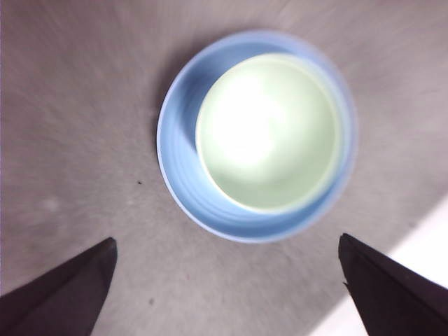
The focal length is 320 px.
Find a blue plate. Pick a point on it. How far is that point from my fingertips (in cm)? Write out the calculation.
Where the fingertips would meet: at (231, 244), depth: about 12.3 cm
Blue plate: at (206, 206), depth: about 32.1 cm
Ahead = object depth - fingertip depth = 32.1 - 12.3 = 19.8 cm
Right of the fingertips: about -2.4 cm
Down from the fingertips: about 0.9 cm
Total distance = sqrt(ahead^2 + right^2 + down^2) = sqrt(19.8^2 + (-2.4)^2 + 0.9^2) = 20.0 cm
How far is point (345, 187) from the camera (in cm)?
36.8
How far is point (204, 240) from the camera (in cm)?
33.4
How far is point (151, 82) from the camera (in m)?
0.307
